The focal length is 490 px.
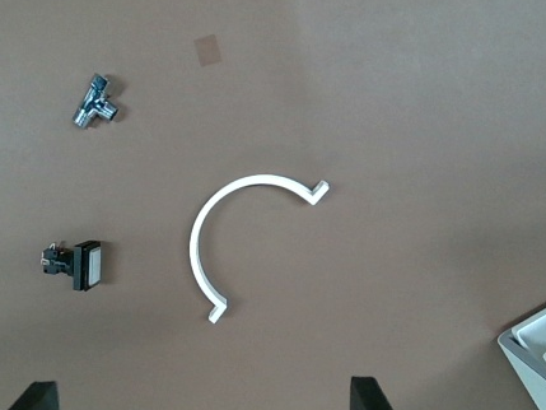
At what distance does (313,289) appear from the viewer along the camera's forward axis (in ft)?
1.86

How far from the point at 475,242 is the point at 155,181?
364 millimetres

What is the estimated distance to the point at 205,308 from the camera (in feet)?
1.85

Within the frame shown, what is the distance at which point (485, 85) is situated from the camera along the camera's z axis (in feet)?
1.79

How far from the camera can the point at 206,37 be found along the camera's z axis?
1.711 feet

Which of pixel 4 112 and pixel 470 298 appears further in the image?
pixel 470 298

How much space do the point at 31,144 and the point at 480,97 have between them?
494 mm

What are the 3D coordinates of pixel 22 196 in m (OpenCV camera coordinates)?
(-0.281, -0.009, 0.532)

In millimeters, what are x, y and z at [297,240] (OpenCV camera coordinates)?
(26, 39, 558)

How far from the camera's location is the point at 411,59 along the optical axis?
0.54m

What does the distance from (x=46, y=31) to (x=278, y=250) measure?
0.35 m

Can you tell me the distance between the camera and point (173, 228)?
548mm

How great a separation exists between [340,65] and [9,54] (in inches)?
14.07

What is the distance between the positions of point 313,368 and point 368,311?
9.3 centimetres

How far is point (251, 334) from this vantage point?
57.0 cm

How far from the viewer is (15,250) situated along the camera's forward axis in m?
0.54

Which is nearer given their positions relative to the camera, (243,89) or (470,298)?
(243,89)

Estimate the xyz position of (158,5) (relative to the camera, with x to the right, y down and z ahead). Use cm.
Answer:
(-12.2, -21.1, 51.4)

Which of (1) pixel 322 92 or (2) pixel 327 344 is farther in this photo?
(2) pixel 327 344

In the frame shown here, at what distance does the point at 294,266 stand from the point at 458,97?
257mm

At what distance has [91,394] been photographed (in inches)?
22.39
